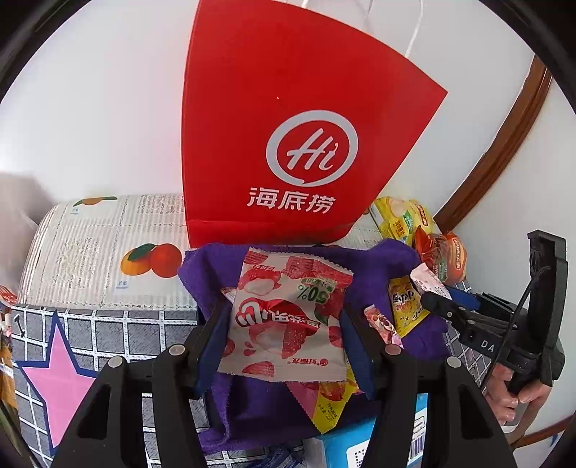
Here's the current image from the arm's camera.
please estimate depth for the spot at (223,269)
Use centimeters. 23.8 centimeters.
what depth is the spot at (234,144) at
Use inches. 6.3 inches.
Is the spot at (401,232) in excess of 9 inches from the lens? Yes.
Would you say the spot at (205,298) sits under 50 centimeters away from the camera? Yes.
